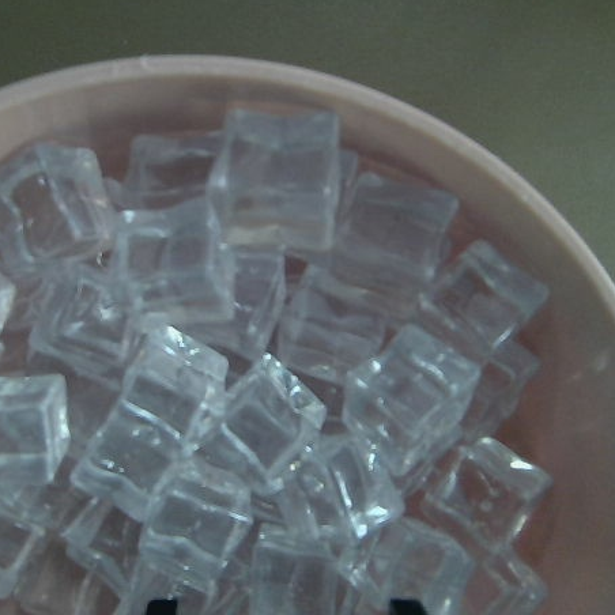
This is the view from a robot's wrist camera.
The ice at (x=274, y=180) is roughly 0.027 m across.
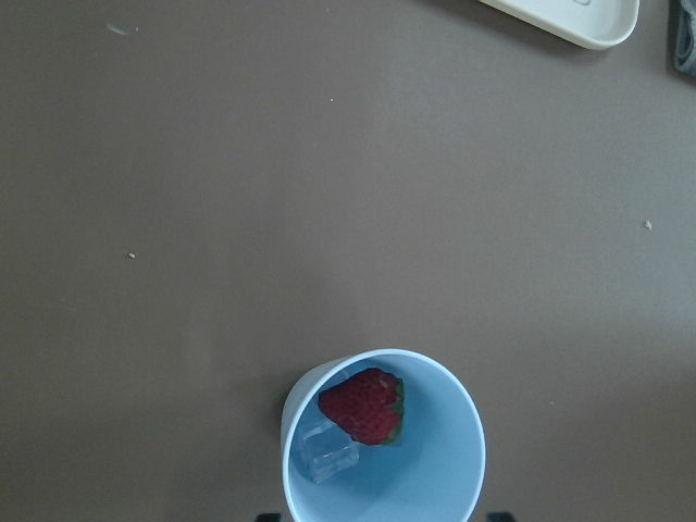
The strawberry is roughly 0.042 m across.
